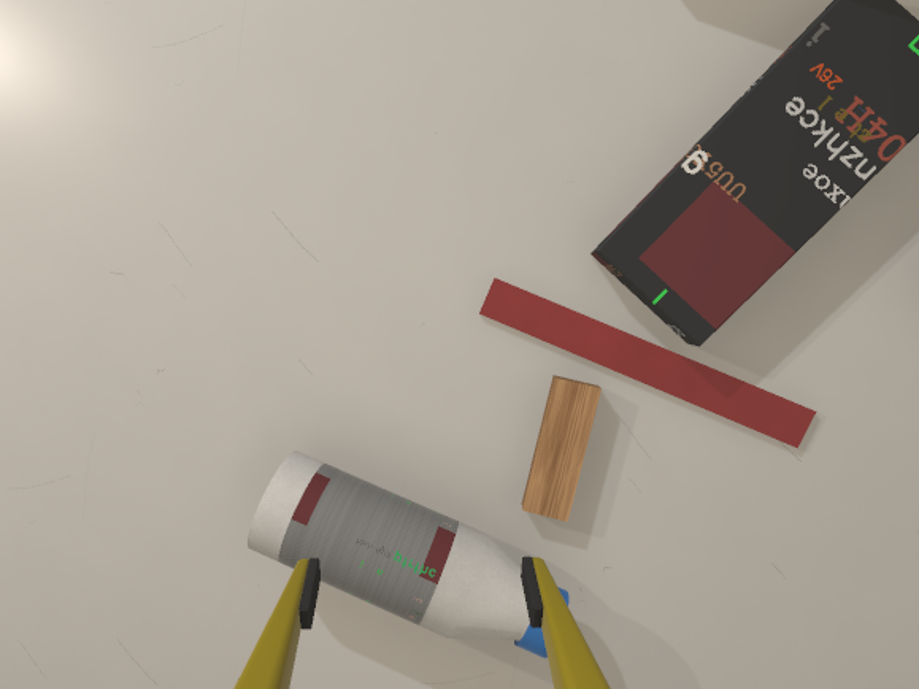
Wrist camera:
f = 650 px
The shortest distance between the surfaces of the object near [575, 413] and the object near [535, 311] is 9 millimetres.
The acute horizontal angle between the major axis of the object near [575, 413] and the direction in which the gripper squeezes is 77 degrees.
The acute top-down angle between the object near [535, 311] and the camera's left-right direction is 23 degrees.
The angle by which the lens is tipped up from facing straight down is 6 degrees.
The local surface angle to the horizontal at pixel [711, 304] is 0 degrees.
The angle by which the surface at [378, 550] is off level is 20 degrees.
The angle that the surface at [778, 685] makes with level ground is 0 degrees.
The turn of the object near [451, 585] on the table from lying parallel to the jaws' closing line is 22 degrees.
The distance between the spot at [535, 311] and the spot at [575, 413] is 49 millimetres.
